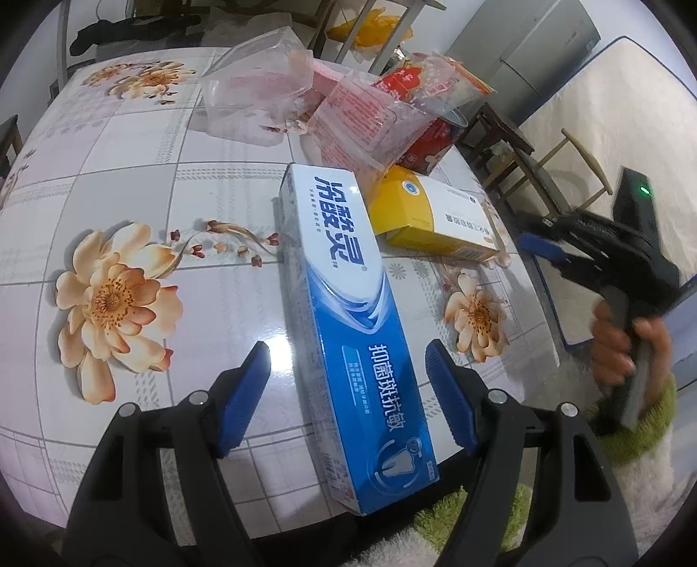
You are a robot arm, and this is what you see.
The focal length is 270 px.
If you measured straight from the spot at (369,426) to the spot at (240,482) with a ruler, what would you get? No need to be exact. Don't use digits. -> Seven centimetres
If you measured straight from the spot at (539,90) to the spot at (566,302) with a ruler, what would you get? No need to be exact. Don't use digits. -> One hundred forty-seven centimetres
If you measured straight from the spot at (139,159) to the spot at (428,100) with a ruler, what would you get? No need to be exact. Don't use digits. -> Twenty-four centimetres
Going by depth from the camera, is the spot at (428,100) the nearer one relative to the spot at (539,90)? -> Yes
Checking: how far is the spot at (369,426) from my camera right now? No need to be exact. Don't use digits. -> Ten centimetres
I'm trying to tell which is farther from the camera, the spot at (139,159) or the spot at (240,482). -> The spot at (139,159)
